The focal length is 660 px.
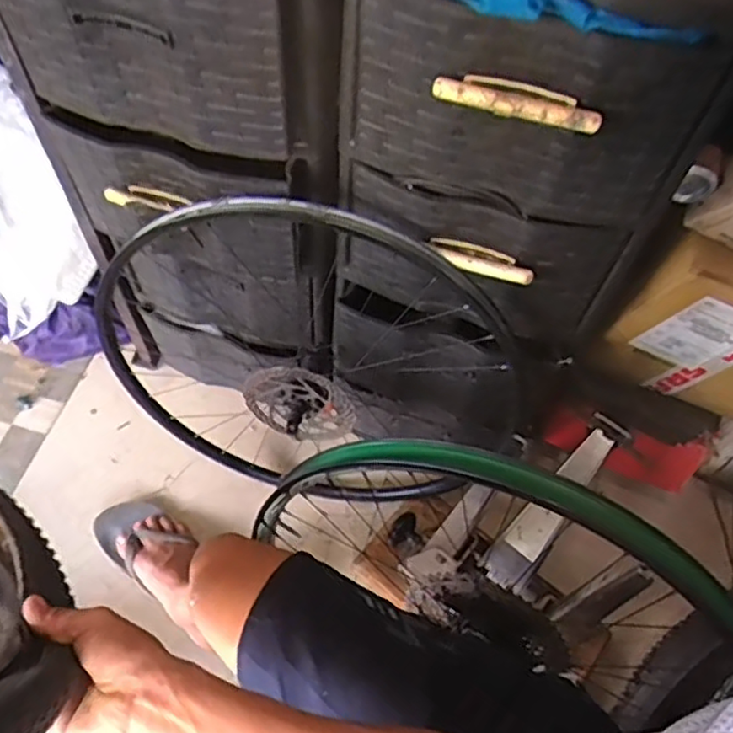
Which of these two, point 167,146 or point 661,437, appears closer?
point 167,146

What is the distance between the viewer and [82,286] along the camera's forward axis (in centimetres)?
106.1

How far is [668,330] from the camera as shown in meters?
0.83

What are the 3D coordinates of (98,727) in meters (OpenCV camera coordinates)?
(-0.179, 0.242, 0.440)

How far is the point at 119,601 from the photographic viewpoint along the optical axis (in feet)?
3.39

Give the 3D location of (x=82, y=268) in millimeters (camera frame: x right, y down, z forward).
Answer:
(-447, -154, 1035)

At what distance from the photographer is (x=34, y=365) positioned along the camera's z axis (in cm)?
124.9

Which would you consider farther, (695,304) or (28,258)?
(28,258)

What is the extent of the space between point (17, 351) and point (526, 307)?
3.232 ft

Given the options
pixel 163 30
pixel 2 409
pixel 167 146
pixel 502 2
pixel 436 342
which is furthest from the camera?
pixel 2 409

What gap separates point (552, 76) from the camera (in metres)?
0.54

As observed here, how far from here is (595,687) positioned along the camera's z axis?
970mm

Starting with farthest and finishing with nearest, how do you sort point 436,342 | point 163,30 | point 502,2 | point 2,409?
point 2,409 → point 436,342 → point 163,30 → point 502,2

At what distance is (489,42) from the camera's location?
0.53 m

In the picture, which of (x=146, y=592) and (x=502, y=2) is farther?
(x=146, y=592)

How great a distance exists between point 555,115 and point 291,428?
0.51 m

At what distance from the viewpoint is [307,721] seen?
0.43 meters

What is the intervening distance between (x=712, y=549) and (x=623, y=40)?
3.119ft

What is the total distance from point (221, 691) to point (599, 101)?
0.55m

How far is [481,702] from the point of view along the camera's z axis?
1.661ft

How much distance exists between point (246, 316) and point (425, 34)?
0.56 m

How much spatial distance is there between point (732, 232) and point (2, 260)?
0.99 meters

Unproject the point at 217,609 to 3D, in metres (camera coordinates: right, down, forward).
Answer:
(-0.130, 0.212, 0.574)
